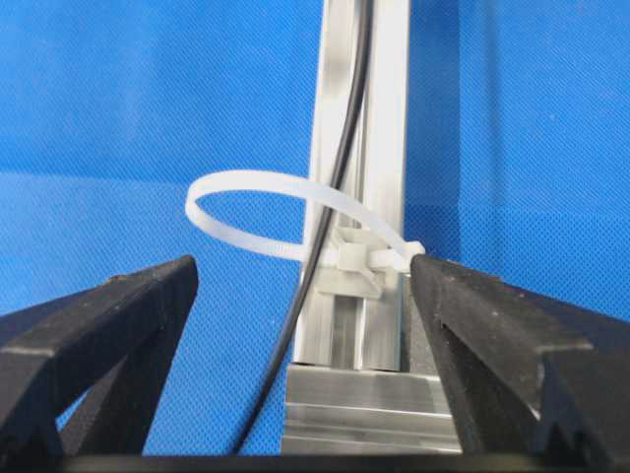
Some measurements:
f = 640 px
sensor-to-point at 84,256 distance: 216 mm.
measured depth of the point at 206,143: 231 mm.
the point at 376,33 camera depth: 213 mm.
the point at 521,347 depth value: 91 mm.
